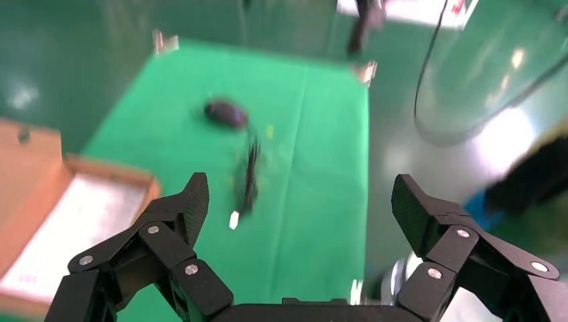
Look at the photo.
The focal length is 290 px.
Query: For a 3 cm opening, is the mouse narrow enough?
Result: no
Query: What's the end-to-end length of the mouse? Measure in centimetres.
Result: 10.0 cm
